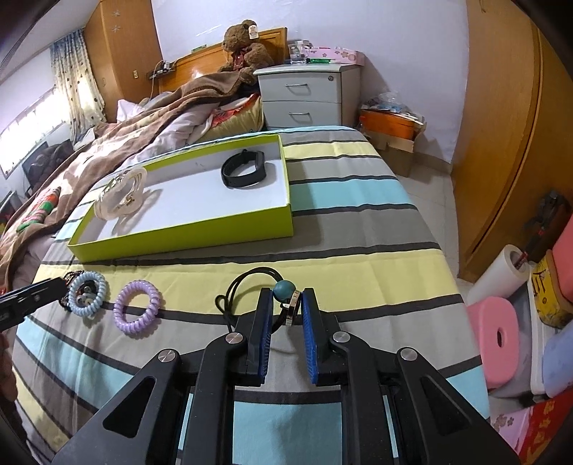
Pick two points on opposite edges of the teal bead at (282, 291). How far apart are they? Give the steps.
Real span ≈ 1.3 cm
Endpoints: (278, 300), (288, 280)
Span in pixels = √((288 − 278)² + (300 − 280)²) = 22 px
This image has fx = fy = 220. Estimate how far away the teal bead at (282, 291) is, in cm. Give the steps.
Depth = focal length × real span ÷ span in pixels = 220 × 1.3 ÷ 22 = 13.0 cm
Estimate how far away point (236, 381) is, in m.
0.064
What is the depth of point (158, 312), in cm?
14.7
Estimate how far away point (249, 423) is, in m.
0.093
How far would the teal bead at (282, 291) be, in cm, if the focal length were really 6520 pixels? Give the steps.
Depth = focal length × real span ÷ span in pixels = 6520 × 1.3 ÷ 22 = 385.3 cm
